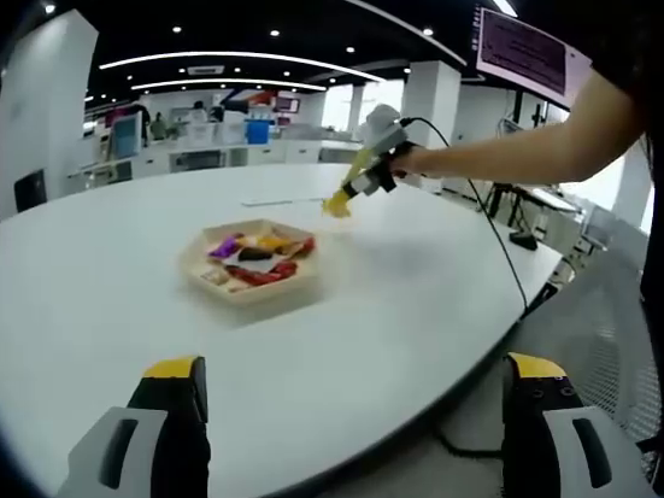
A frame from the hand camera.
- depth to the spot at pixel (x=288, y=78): 539 cm
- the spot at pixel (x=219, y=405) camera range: 17 cm
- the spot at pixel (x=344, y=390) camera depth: 20 cm
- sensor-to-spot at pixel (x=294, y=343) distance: 25 cm
